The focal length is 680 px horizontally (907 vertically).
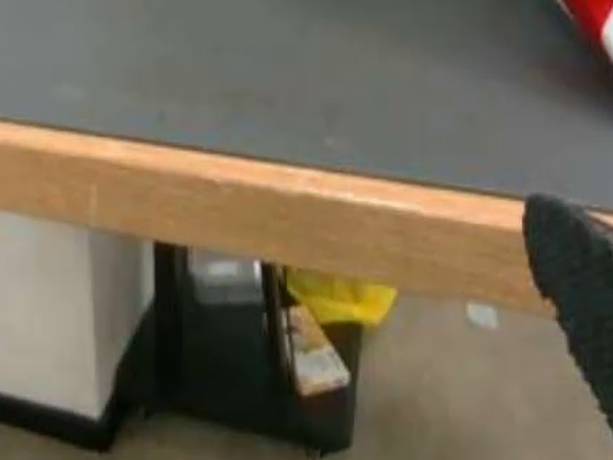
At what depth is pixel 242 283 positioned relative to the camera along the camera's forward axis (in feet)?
4.75

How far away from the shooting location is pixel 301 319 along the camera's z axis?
1.41 m

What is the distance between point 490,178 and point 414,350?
1.27m

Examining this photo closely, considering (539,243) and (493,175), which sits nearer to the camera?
(539,243)

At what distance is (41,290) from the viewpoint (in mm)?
1163

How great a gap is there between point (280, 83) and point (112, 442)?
1.00 meters

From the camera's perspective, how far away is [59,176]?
23.8cm

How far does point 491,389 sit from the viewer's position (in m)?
1.42

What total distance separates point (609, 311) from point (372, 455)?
1173 millimetres

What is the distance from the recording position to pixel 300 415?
1246 millimetres

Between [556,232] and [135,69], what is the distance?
21.5 centimetres

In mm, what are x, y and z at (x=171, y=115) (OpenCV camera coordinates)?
(-53, -34, 259)

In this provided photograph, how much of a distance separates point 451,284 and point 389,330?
51.55 inches

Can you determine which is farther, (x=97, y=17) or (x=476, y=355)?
(x=476, y=355)

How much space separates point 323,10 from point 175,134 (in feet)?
0.53

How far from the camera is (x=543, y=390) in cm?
145.3

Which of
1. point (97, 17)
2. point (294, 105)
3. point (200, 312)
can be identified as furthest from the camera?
point (200, 312)

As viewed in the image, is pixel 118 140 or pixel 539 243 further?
pixel 118 140

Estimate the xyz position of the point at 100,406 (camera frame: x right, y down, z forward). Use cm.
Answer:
(-37.5, 24.1, 119.7)

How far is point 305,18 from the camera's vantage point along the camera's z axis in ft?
1.20

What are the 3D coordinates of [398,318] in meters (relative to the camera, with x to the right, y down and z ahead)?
(0.193, 0.144, 1.558)

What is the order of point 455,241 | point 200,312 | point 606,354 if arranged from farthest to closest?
point 200,312 → point 455,241 → point 606,354

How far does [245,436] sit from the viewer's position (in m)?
1.23
